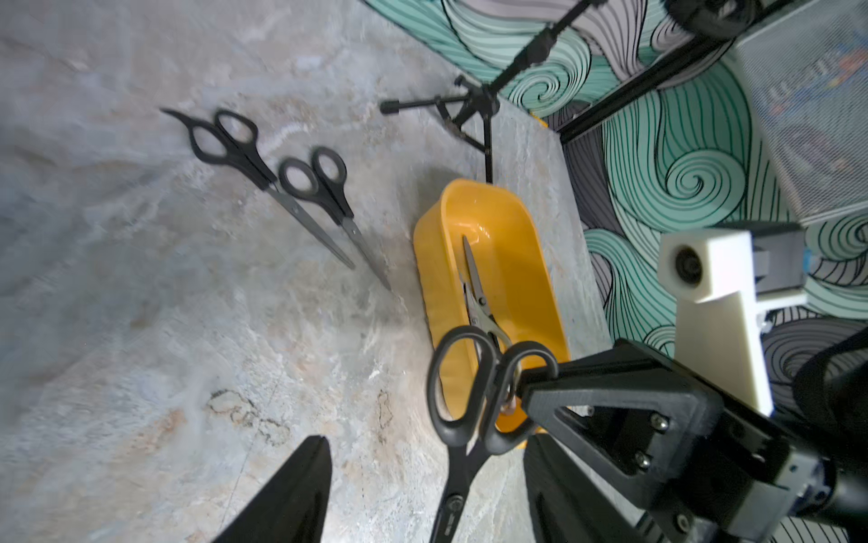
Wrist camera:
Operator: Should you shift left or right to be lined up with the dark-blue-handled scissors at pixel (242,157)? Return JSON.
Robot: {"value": "left"}
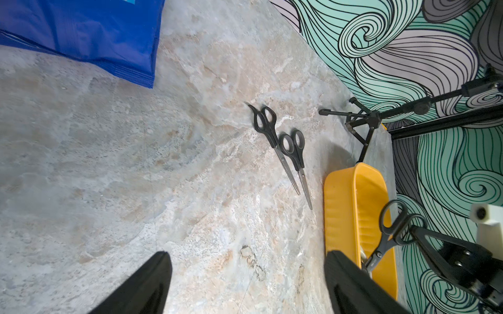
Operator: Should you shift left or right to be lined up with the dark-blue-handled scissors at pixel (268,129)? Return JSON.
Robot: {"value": "right"}
